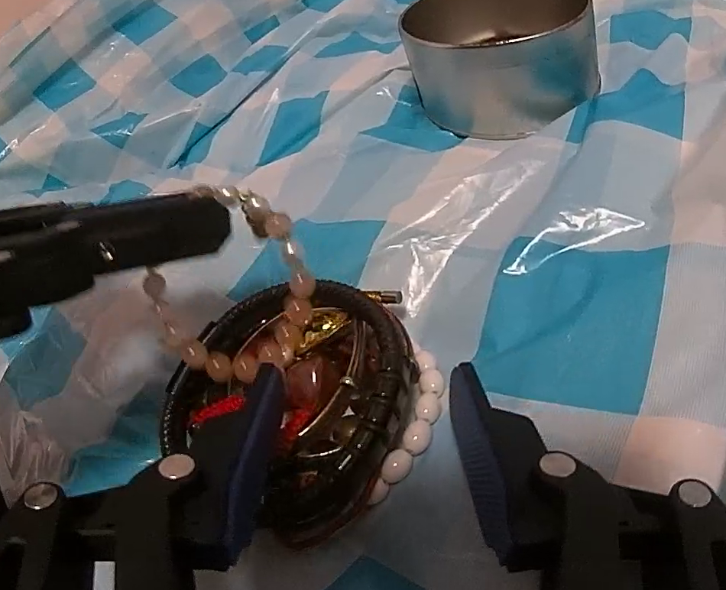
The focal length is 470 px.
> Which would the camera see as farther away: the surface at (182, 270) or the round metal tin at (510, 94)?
the surface at (182, 270)
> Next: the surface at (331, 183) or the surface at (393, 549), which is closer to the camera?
the surface at (393, 549)
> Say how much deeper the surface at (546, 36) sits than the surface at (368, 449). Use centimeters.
approximately 4.5 cm
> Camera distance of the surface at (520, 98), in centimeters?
approximately 18.4 cm
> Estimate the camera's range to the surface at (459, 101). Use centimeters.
approximately 19.9 cm
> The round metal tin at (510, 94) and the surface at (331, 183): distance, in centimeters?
approximately 9.7 cm
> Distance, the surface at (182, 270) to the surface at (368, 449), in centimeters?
approximately 15.0 cm
